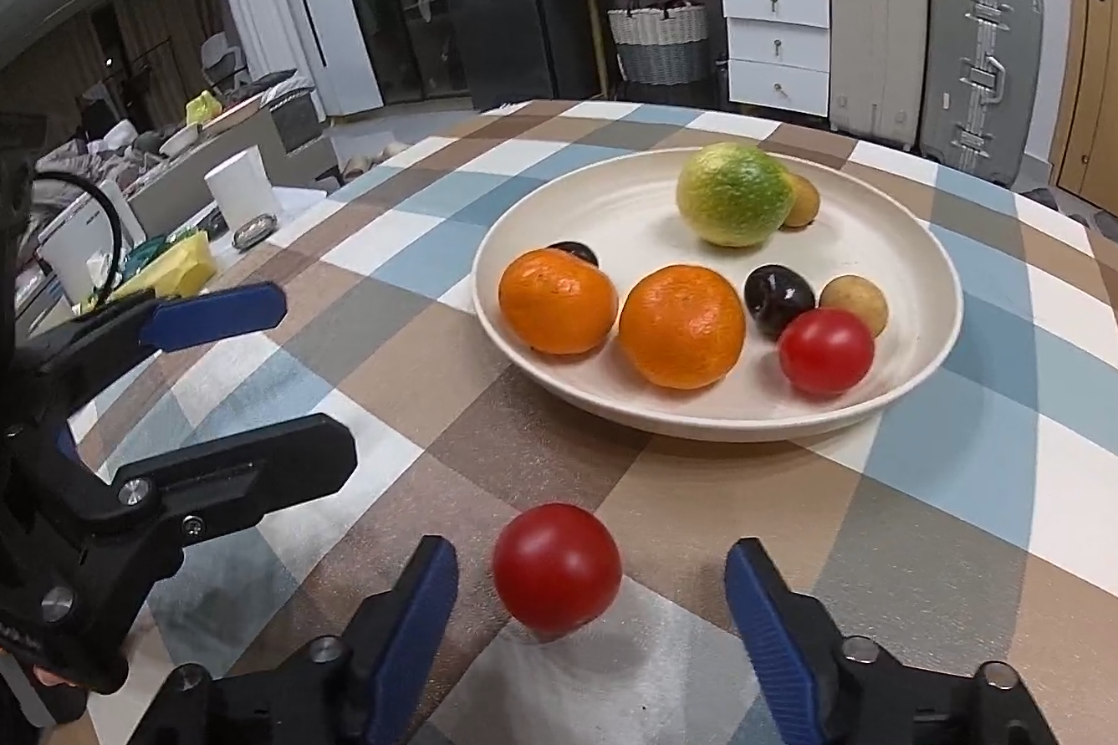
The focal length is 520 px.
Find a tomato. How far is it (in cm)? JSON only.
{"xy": [553, 562], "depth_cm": 11.1}
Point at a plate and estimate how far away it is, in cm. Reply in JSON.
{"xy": [618, 204], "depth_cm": 25.1}
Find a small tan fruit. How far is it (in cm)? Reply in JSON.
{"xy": [855, 294], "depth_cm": 15.7}
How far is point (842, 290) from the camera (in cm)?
16.1
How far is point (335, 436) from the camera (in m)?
0.11
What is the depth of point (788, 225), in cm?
22.5
